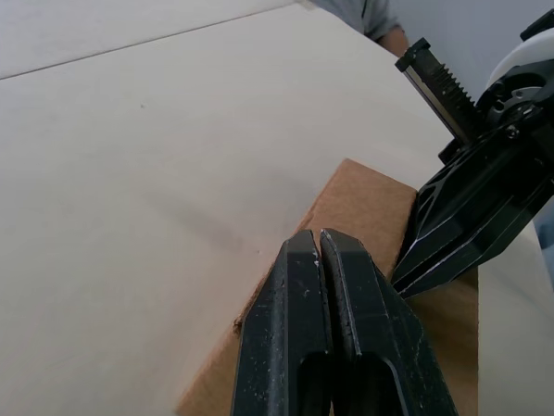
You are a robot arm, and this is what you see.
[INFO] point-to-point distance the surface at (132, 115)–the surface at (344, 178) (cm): 14.2
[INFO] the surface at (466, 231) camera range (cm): 12.0
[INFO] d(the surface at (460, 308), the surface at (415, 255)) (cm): 2.9
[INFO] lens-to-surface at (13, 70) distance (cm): 19.9
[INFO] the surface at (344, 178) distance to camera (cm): 14.0
